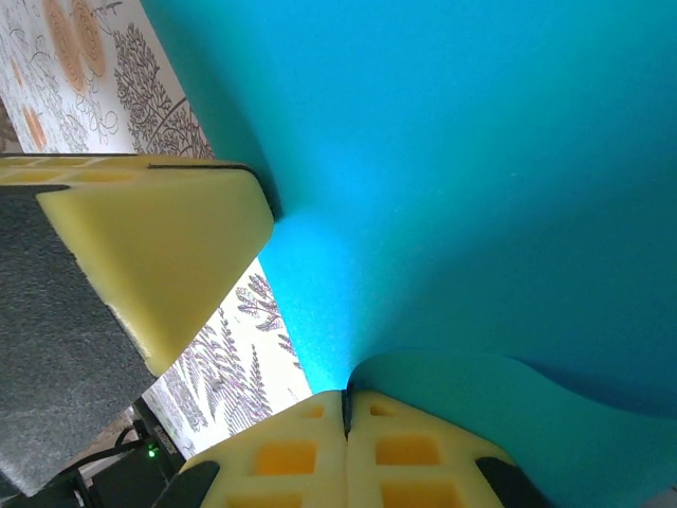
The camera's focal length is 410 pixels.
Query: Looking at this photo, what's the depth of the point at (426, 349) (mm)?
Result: Roughly 74 mm
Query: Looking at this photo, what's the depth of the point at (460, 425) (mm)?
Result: Roughly 72 mm
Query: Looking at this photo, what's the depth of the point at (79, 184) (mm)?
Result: Roughly 63 mm
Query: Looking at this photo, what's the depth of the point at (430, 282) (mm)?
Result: Roughly 68 mm
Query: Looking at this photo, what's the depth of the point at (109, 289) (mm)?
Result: Roughly 62 mm
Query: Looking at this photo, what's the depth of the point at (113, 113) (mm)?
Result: Roughly 160 mm
